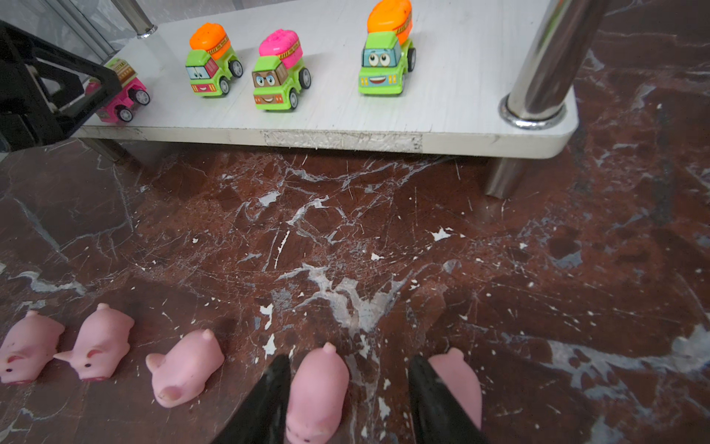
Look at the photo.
Given the location of the pink pig at pixel (97, 353), the move that brings the orange-topped truck at pixel (213, 65) there in camera terms is 6.7 centimeters left, 20.8 centimeters down and 2.9 centimeters back.
To get to the spot where the pink-cab truck at pixel (117, 111) is, the orange-topped truck at pixel (213, 65) should go, by the camera's axes, 10.6 centimeters left, 2.3 centimeters down and 2.9 centimeters forward.
